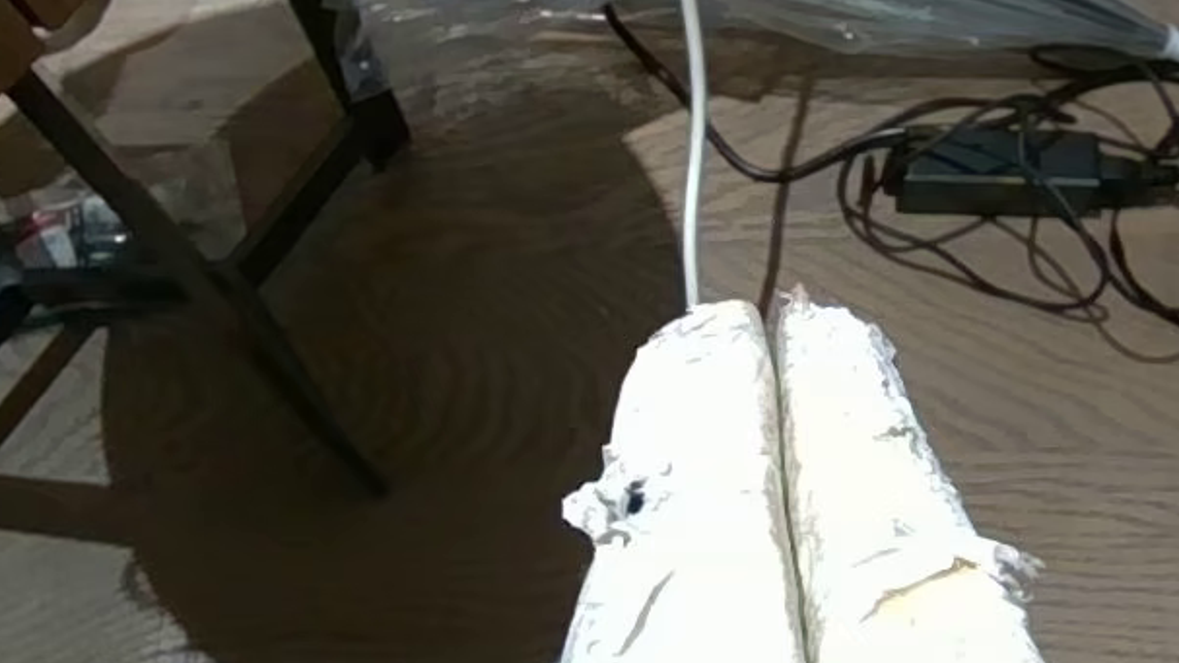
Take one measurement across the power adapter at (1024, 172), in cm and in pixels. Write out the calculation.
Actual size ≈ 15.7 cm
Edge pixels: (890, 172), (1162, 172)
Size in pixels = 1162 - 890 = 272 px
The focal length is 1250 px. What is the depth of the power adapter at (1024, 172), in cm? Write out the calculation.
Depth = focal length · actual size / size in pixels = 1250 · 15.7 / 272 = 72.2 cm
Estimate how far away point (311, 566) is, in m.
0.69
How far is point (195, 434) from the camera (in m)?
0.71
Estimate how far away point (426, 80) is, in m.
0.77
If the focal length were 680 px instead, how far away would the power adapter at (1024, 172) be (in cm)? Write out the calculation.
Depth = focal length · actual size / size in pixels = 680 · 15.7 / 272 = 39.2 cm
